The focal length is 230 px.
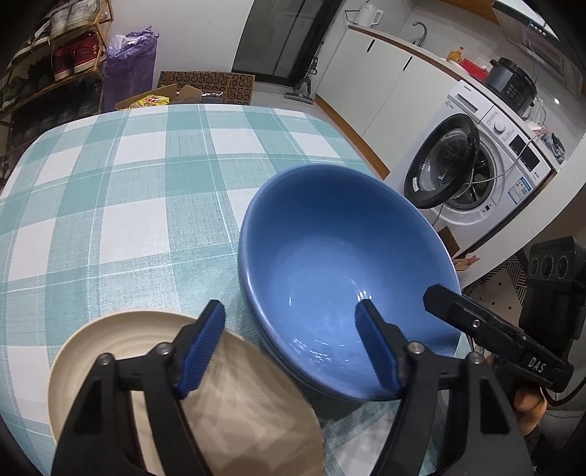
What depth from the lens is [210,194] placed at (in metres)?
0.235

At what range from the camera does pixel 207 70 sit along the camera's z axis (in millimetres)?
776

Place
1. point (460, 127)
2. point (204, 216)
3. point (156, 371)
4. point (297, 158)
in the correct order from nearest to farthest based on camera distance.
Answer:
1. point (156, 371)
2. point (204, 216)
3. point (297, 158)
4. point (460, 127)

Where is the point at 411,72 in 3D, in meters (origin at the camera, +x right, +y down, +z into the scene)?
(0.683, -0.976, 0.867)

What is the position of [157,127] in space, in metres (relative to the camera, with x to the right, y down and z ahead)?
(-0.208, -0.180, 0.271)

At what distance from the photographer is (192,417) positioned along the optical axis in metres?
0.110

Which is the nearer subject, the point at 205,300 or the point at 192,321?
the point at 192,321

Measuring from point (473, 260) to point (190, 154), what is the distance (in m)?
0.953

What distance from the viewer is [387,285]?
0.197m

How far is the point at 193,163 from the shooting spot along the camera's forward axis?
25.3 cm

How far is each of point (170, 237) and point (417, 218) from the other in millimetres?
231

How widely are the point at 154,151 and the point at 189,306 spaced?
216 millimetres

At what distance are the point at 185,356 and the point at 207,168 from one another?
239mm

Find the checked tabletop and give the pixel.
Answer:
[128,190]

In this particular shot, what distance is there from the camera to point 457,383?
5.5 cm

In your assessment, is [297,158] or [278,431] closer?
[278,431]

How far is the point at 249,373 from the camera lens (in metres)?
0.132

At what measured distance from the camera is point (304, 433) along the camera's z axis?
110 millimetres

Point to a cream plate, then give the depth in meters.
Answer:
[110, 341], 0.107 meters
